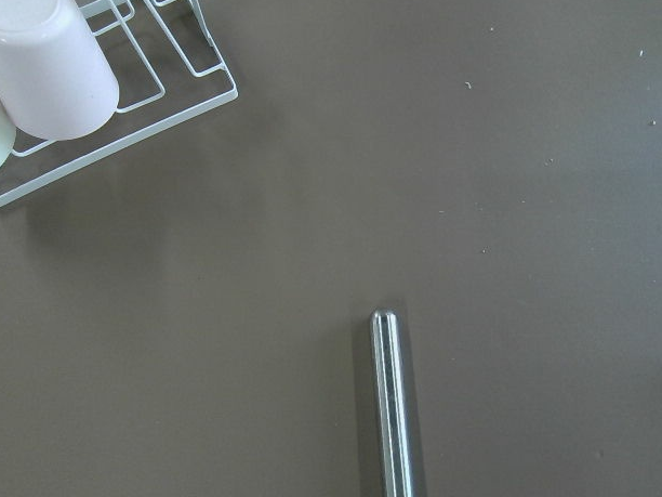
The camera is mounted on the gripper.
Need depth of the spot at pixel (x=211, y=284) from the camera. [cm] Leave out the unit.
41.6
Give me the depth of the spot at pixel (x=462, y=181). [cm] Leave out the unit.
44.4
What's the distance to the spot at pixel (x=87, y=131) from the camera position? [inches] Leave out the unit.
13.7
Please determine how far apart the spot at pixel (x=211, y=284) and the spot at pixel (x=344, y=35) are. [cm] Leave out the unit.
25.6
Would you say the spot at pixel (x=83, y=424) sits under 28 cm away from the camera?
No.
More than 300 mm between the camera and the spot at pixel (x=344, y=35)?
Yes.
